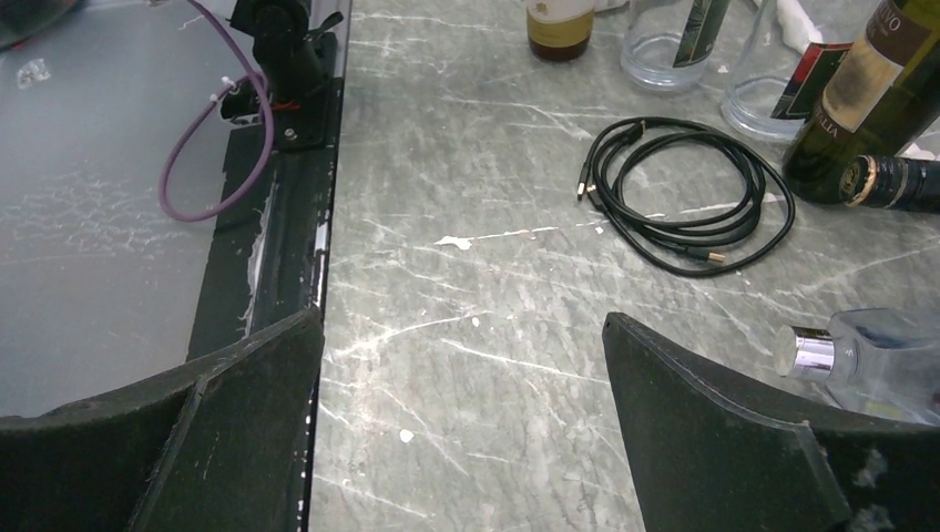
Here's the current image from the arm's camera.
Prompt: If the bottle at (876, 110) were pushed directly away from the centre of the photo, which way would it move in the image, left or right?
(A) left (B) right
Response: B

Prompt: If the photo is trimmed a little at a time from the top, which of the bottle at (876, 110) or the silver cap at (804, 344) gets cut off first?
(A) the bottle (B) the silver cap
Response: A

